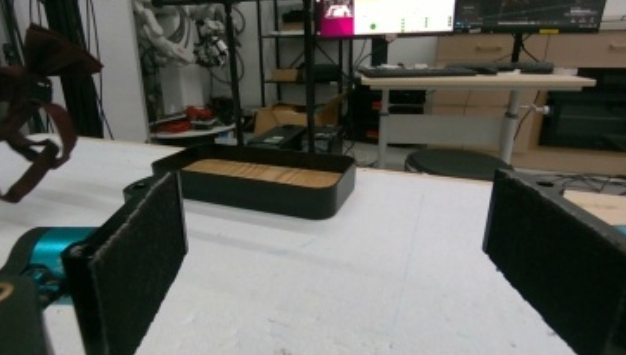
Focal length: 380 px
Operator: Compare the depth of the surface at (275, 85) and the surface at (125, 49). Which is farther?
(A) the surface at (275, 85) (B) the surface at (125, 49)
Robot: A
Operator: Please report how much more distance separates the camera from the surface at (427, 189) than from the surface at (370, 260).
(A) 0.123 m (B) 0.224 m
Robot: A
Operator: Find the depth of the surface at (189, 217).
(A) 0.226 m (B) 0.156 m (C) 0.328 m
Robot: C
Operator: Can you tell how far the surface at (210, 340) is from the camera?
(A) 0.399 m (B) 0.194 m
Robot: B
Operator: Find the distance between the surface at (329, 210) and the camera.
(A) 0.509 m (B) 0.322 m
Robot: B
